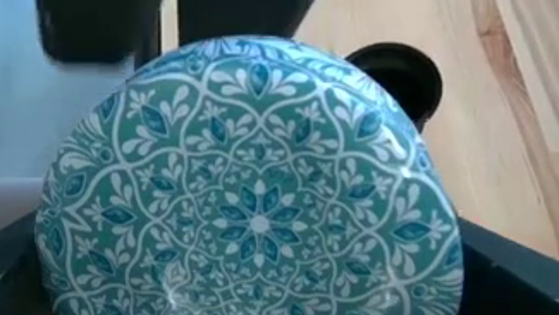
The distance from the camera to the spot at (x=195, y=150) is 7.8 cm.
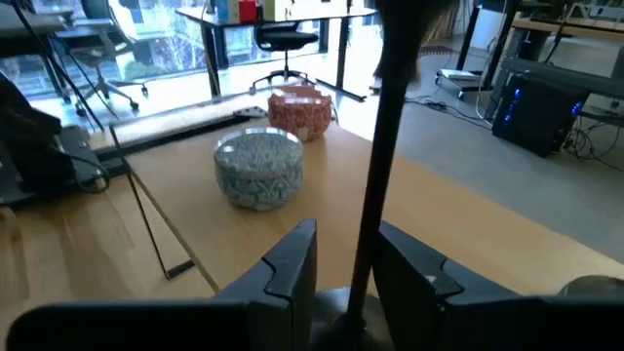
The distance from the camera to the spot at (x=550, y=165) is 223.5 cm.
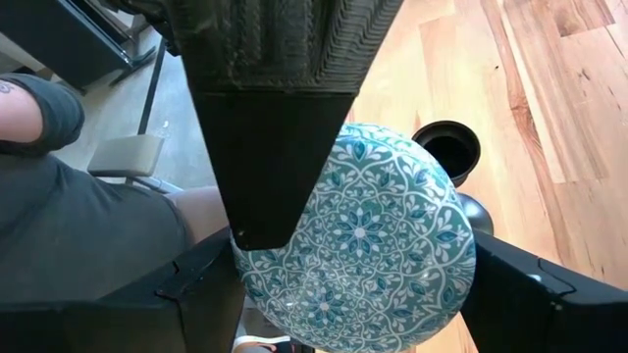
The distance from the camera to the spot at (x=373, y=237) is 8.1 cm.
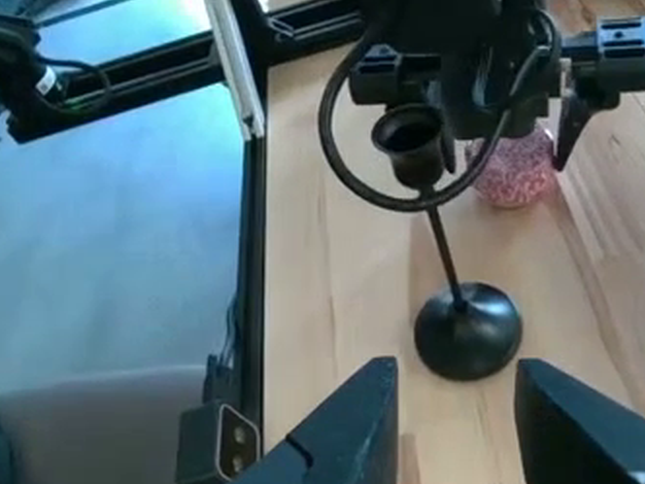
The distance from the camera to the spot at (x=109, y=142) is 229.6 cm.
